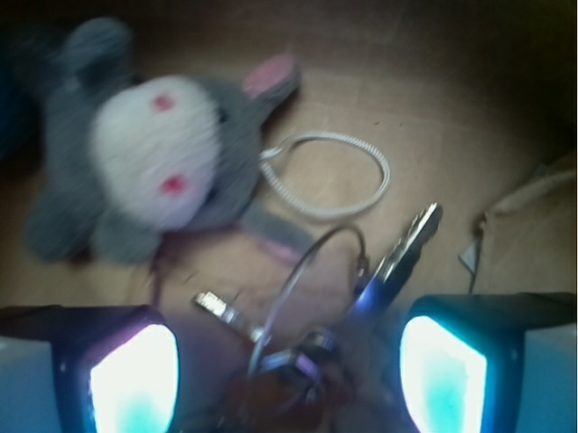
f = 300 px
Locate the grey plush bunny and estimate the distance from the camera (centimeters). (153, 144), 6 centimetres
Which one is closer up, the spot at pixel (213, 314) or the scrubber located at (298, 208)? I don't see a scrubber.
